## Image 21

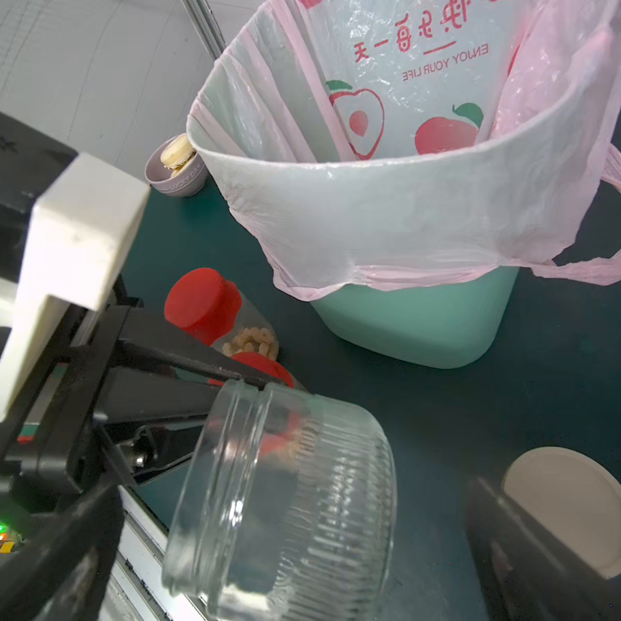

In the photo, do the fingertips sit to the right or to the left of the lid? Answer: Right
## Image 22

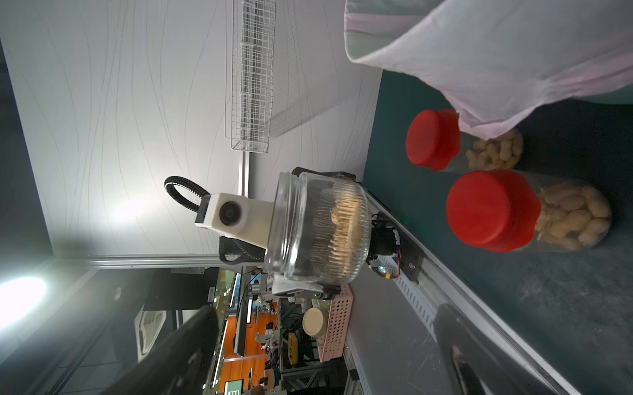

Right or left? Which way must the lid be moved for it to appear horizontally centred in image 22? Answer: Left
